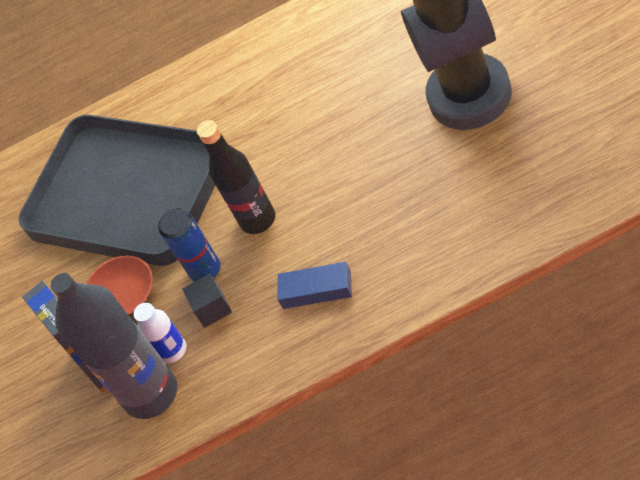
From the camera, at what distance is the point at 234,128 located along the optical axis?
2.375 metres

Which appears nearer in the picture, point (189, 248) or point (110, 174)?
point (189, 248)

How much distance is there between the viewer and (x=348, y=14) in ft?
8.017

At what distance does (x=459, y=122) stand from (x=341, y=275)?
12.20 inches

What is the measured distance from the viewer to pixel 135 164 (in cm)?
238.9

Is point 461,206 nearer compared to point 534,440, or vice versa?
point 461,206

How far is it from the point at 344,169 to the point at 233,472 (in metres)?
0.795

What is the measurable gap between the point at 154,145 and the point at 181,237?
0.328 meters

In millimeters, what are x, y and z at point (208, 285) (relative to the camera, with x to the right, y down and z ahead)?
(-165, 67, 2156)

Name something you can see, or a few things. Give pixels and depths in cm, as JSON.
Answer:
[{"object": "bottle", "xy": [160, 332], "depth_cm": 209.5}, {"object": "bowl", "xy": [125, 280], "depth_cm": 226.1}]

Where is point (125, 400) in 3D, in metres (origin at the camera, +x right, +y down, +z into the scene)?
(-0.276, 0.228, 2.070)

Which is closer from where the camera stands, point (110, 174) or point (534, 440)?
point (110, 174)

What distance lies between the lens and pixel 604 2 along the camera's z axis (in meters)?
2.303

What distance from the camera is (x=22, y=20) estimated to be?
3.674m

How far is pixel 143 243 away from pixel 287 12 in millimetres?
491

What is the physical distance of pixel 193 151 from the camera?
93.26 inches

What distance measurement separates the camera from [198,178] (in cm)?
233.4

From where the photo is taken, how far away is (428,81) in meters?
2.270
